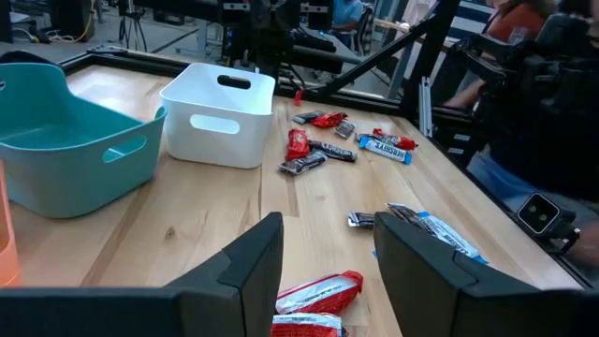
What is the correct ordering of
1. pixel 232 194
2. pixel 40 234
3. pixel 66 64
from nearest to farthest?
1. pixel 40 234
2. pixel 232 194
3. pixel 66 64

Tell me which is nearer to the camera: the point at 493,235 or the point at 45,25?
the point at 493,235

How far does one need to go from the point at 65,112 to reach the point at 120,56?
359 millimetres

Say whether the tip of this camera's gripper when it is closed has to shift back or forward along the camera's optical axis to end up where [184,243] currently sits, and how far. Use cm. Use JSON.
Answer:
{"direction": "forward", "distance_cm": 16.4}

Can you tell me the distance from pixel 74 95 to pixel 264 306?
1.356ft

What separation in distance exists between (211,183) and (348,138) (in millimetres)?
297

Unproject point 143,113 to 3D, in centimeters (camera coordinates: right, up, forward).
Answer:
(-25.3, 9.2, 48.1)

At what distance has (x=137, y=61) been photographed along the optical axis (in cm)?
65.1

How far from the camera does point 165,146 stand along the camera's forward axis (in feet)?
1.329

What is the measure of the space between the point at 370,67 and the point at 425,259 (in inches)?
27.02

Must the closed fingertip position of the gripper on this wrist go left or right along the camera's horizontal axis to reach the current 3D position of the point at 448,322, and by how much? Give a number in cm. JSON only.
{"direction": "right", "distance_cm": 2.0}

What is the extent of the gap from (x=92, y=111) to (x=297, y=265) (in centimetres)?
30.7

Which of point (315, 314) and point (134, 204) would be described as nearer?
point (315, 314)

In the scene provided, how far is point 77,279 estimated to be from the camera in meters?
0.223

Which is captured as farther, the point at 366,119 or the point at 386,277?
the point at 366,119

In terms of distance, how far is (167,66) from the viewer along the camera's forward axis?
658mm

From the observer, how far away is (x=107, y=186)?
0.896 feet

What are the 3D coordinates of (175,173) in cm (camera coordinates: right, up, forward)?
(-15.1, -0.3, 36.0)

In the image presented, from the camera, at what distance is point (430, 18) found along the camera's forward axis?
652 mm

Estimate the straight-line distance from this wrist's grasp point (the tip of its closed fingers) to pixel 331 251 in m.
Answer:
0.205

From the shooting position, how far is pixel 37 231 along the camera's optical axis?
25.0 cm

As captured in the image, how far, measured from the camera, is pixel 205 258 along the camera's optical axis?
26.4 cm

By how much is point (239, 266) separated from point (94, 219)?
27.4 cm

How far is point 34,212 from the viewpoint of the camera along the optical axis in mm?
256

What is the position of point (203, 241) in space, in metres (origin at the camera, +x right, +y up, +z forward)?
(-0.091, -0.065, 0.280)

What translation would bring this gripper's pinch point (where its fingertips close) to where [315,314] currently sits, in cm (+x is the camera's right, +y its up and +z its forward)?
(0.0, -8.8, 11.8)

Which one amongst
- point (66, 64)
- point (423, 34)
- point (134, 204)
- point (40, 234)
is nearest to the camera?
point (40, 234)
